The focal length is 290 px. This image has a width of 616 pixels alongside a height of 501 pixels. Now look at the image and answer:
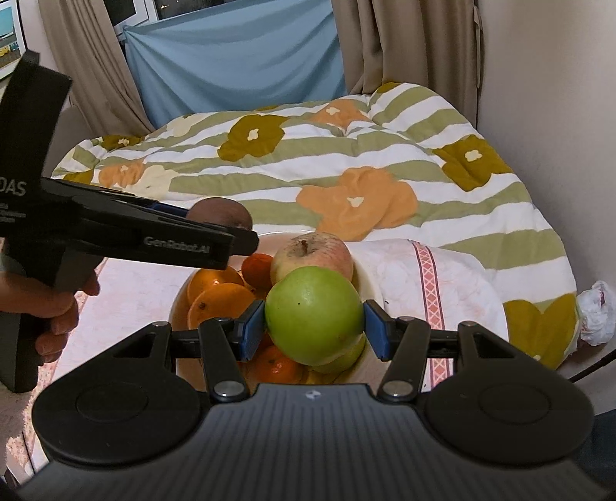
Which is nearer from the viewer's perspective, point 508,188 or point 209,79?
point 508,188

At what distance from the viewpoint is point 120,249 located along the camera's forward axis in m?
0.099

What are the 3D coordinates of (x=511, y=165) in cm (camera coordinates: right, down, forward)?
(77.9, -28.7, 89.7)

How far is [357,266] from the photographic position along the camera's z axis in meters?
0.261

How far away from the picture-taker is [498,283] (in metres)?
0.429

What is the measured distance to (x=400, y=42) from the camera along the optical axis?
87.5 centimetres

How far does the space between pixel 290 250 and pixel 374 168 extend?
0.532m

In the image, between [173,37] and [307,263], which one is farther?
[173,37]

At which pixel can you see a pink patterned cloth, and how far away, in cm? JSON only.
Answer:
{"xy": [454, 293], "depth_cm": 25.1}

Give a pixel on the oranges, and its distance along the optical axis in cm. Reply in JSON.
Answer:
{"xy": [220, 305], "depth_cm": 19.3}

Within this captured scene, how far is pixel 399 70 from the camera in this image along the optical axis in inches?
37.60

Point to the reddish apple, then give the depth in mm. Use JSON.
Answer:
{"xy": [312, 251], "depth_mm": 232}

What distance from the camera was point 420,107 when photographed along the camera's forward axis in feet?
2.784

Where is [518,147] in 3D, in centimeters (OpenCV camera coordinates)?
(76.3, -33.6, 82.3)

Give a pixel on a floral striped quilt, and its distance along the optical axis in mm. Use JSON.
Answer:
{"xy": [347, 166], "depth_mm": 731}

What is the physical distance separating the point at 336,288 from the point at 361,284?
0.137 metres

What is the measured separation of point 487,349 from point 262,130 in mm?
926

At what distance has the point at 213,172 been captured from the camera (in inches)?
32.65

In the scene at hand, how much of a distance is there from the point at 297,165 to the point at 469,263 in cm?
57.5

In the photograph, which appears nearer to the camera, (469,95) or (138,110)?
(469,95)

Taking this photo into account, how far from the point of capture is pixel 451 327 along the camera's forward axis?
22.9cm

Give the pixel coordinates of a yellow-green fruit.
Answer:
[349,357]

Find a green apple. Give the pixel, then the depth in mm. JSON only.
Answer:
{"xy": [314, 314], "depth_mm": 113}
